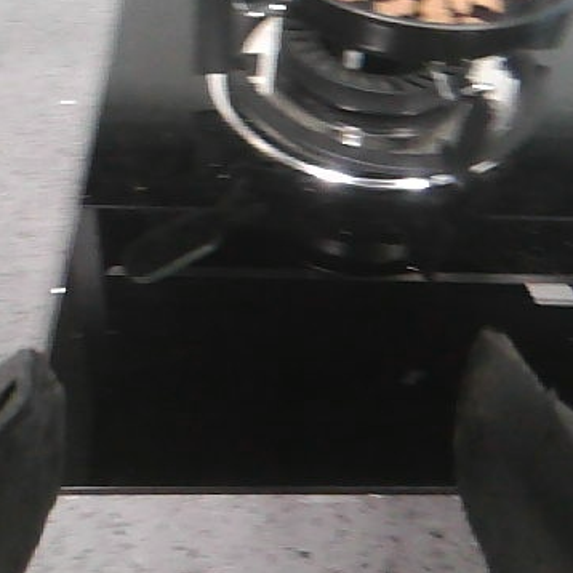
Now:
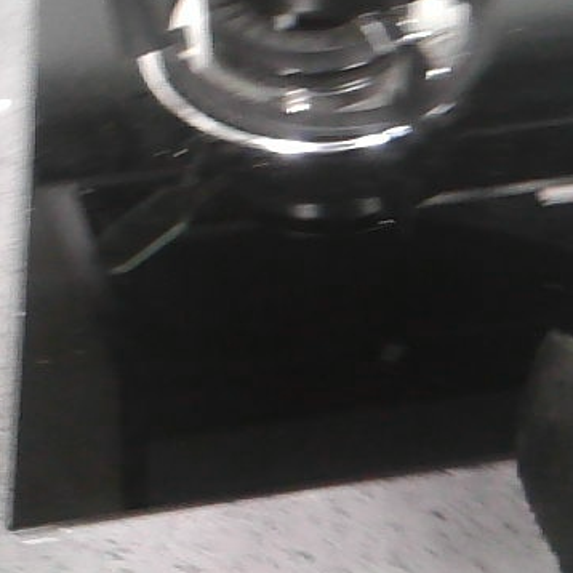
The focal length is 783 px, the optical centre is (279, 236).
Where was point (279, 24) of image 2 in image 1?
[348, 62]
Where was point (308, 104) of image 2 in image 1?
[359, 142]
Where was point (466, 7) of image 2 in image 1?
[517, 84]
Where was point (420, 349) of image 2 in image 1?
[439, 383]
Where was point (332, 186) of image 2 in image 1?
[368, 222]
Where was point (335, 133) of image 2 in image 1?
[381, 170]
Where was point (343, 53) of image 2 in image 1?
[402, 99]
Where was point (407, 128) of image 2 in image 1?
[449, 178]
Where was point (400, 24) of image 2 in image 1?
[464, 77]
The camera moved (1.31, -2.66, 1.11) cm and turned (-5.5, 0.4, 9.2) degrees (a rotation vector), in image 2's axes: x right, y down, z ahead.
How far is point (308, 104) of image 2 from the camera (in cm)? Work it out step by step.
Match in image 1: (359, 142)
Lens distortion: small
With the camera's turn undone = (359, 142) rotated by (5.5, -0.4, -9.2) degrees = (332, 54)
Shift in y = 54 - 104 = -50 px
Pixels from centre = 54 - 236 = -182 px
Depth = (focal length * move down - pixels from centre * move ahead) / shift = (783 * (-2.66) - (-182) * 1.11) / (-50) = (-2082.78 - (-202.02)) / (-50) = -1880.76 / (-50) = 37.6 cm
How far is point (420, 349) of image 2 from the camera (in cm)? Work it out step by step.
Match in image 1: (439, 383)
Lens distortion: small
With the camera's turn undone = (439, 383) rotated by (5.5, -0.4, -9.2) degrees = (447, 280)
Shift in y = 280 - 349 = -69 px
Pixels from centre = 280 - 236 = 44 px
Depth = (focal length * move down - pixels from centre * move ahead) / shift = (783 * (-2.66) - 44 * 1.11) / (-69) = (-2082.78 - 48.84) / (-69) = -2131.62 / (-69) = 30.9 cm
